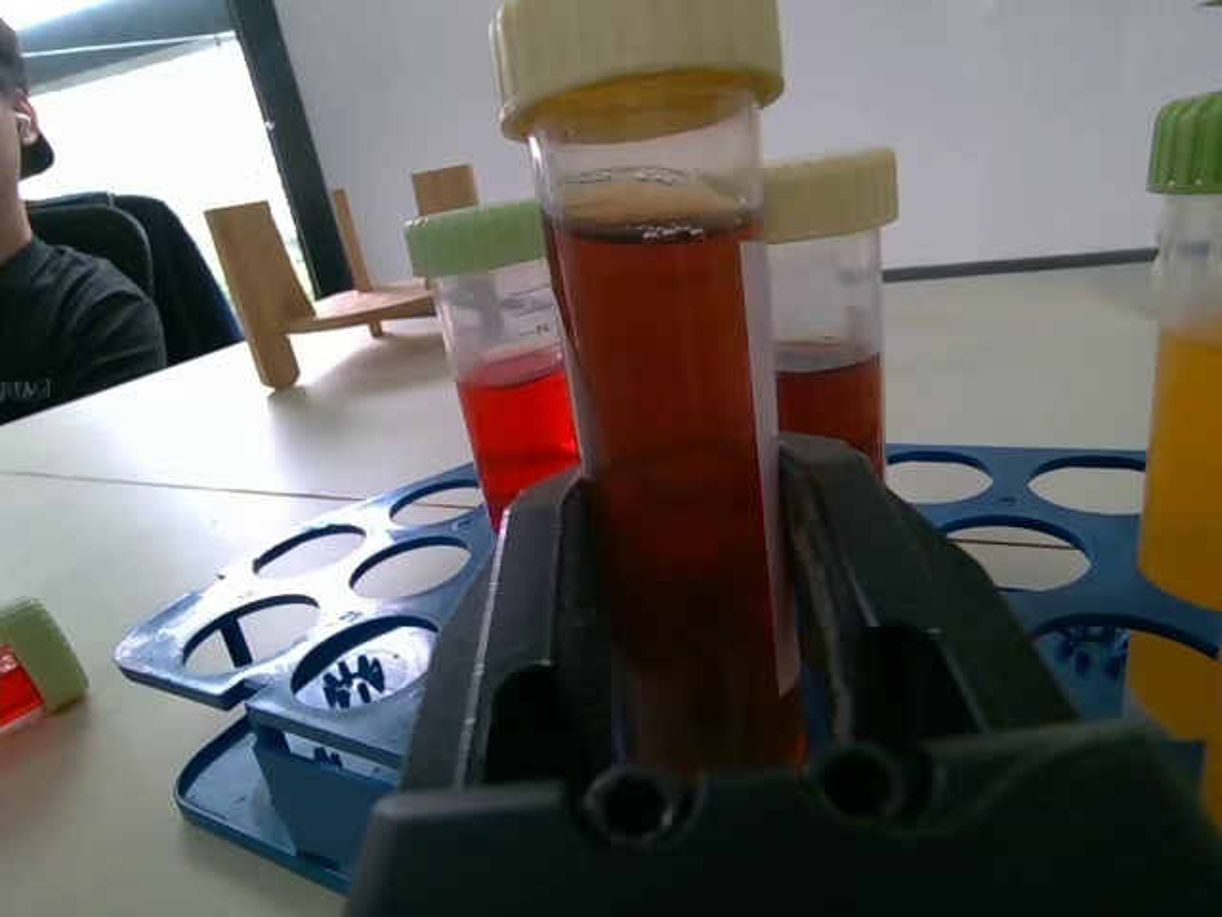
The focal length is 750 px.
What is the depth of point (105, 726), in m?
0.219
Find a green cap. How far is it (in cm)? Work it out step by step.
Pixel: (1186, 161)
Opposite edges: (1184, 100), (1184, 193)
Apparent span = 193 − 100 = 93 px
Actual span ≈ 1.4 cm
Depth = focal length × actual span / apparent span = 750 × 1.4 / 93 = 11.3 cm
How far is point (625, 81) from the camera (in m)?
0.073
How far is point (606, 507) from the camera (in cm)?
9.0
